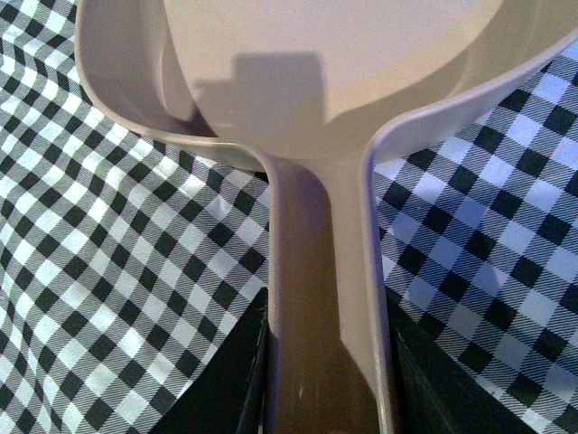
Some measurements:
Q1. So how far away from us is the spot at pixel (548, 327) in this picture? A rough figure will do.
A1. 0.13 m

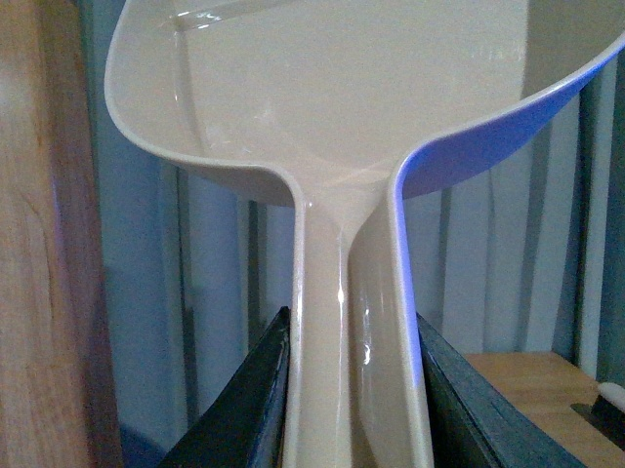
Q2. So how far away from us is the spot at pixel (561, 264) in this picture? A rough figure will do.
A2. 0.75 m

